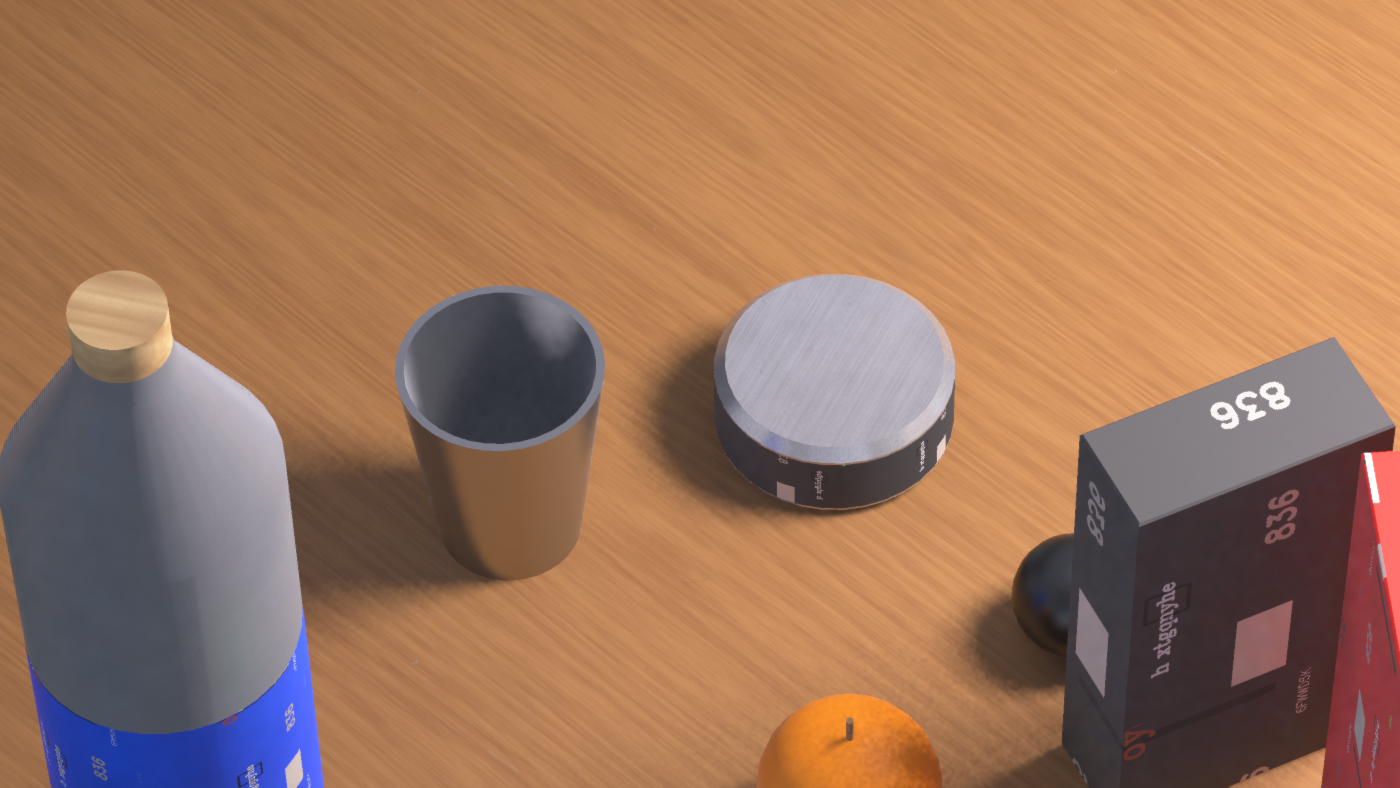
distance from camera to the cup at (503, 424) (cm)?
207 centimetres

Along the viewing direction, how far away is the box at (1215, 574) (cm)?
189 centimetres

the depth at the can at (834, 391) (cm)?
206 centimetres

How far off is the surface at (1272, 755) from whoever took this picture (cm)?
199 centimetres

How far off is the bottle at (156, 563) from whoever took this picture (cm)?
177 centimetres

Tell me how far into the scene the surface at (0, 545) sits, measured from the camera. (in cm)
207 centimetres

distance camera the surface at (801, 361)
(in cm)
207 centimetres

